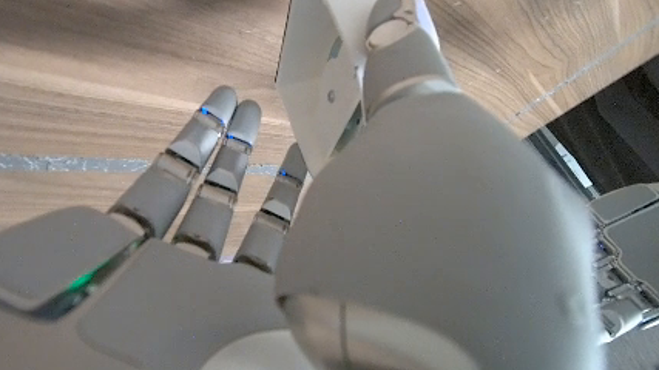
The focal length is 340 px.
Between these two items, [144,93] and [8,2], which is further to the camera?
[144,93]

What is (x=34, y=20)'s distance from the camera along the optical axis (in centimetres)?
15.5

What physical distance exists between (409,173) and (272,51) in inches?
8.77

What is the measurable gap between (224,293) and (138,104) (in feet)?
0.707

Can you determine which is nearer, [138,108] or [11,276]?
[11,276]

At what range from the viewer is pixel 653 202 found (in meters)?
0.301

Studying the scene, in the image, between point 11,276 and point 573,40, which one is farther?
point 573,40

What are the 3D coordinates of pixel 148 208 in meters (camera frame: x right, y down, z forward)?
(-0.053, 0.006, 0.093)

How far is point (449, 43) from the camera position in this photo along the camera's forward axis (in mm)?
377

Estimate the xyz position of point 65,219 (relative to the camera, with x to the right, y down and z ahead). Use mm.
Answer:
(-58, 7, 67)

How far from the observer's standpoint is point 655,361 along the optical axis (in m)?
1.930

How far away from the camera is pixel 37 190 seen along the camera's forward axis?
0.818 ft

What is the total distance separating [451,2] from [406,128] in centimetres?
29.8

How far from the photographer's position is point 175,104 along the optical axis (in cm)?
25.0

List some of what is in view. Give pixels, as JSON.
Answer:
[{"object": "timer", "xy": [340, 28]}]

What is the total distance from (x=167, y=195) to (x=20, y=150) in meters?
0.201

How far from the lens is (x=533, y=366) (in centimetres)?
4.9

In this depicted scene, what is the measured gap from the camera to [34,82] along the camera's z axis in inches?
7.06
